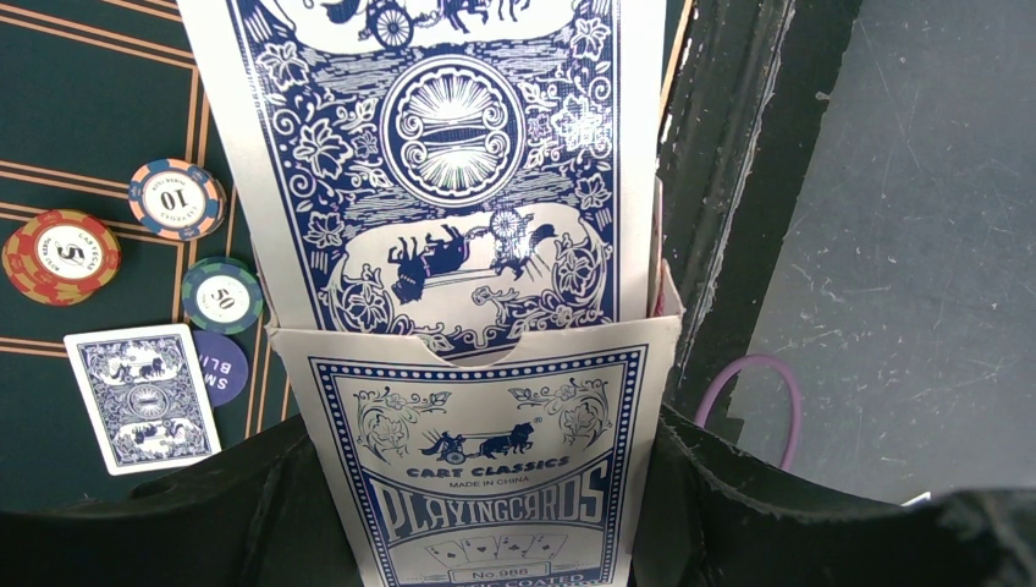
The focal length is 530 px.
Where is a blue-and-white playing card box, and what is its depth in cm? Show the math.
Location: (484, 459)
Edges: (321, 464), (655, 423)
Size in the image = sqrt((655 - 321)**2 + (464 - 423)**2) = 337 px
Physical size ~ 6.1 cm
Distance from the camera = focal length * physical size / size in the image = 530 * 6.1 / 337 = 9.6 cm
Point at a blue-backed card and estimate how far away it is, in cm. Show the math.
Location: (134, 366)
Edges: (87, 411), (203, 381)
Size in the image = sqrt((203 - 87)**2 + (411 - 381)**2) = 120 px
Physical size ~ 6.4 cm
Distance from the camera = focal length * physical size / size in the image = 530 * 6.4 / 120 = 28.3 cm
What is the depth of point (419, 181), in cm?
7.7
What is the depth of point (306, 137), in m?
0.073
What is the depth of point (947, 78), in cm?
36.8
